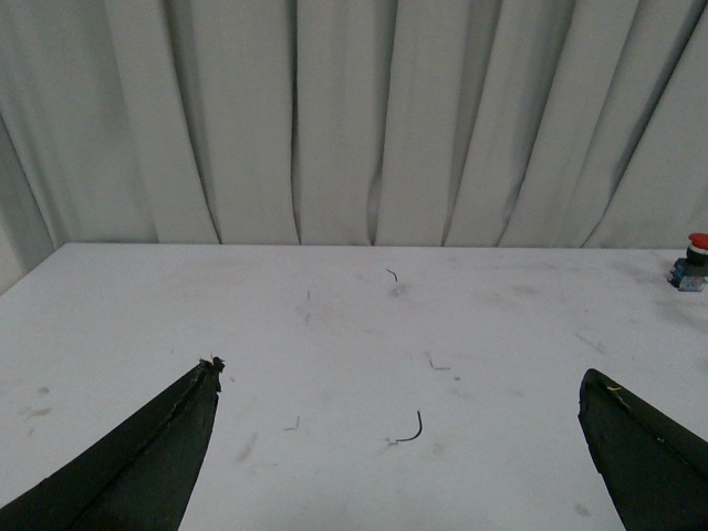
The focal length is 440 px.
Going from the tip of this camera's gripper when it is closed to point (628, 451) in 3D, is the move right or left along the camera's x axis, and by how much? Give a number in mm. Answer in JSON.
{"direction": "right", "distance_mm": 44}

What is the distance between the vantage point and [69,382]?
1.436ft

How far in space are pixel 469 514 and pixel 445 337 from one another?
20.8cm

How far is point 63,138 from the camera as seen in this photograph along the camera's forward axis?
22.66 inches

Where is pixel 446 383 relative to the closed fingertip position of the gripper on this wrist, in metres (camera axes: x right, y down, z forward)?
(0.084, 0.092, 0.347)

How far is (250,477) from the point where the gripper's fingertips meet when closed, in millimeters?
305

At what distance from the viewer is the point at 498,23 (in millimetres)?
496

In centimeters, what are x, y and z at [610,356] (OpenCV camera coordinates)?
(28.4, 9.5, 48.8)

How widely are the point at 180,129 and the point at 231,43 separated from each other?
0.130 meters

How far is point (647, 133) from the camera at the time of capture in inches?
22.88

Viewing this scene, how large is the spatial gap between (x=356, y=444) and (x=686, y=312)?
1.544 feet

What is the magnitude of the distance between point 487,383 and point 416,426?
97 millimetres

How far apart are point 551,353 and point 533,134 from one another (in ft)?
0.962

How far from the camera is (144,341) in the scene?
49.3 cm

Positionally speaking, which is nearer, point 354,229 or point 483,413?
point 483,413

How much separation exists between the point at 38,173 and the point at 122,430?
0.677 metres

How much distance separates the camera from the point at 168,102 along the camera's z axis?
0.545 m

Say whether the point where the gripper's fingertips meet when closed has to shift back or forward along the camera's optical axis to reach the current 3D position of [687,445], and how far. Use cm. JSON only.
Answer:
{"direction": "back", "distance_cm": 2.7}

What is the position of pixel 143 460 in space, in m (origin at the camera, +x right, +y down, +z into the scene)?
(-0.034, 0.030, 0.070)

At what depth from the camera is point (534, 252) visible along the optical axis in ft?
2.262

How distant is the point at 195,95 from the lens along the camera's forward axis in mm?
555

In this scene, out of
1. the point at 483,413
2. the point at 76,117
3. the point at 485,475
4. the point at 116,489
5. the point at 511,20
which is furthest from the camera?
the point at 76,117

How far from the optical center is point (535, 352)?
0.492 metres

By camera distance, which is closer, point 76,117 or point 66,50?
point 66,50

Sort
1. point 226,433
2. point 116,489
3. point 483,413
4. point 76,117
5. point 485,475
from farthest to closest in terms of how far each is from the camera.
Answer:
point 76,117 > point 483,413 > point 226,433 > point 485,475 > point 116,489

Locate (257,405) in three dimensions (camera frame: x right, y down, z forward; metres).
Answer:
(-0.093, 0.127, 0.417)

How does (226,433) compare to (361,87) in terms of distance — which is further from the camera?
(361,87)
